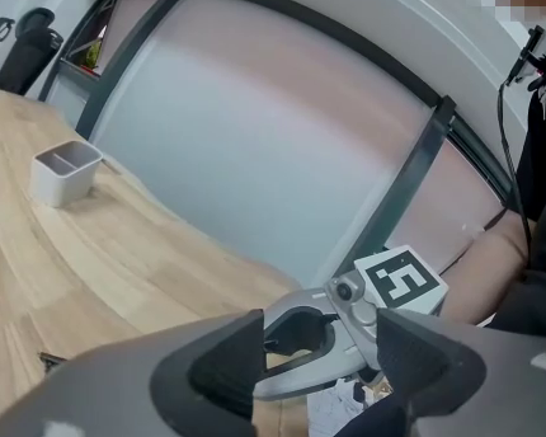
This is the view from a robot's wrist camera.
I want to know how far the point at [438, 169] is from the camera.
29.6 inches
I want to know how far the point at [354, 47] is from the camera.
28.2 inches
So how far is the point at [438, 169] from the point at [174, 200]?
55.1 inches
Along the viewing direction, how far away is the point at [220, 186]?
37.0 inches
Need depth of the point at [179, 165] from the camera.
37.6 inches
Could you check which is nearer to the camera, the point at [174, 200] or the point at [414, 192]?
the point at [414, 192]
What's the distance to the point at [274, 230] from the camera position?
36.6 inches
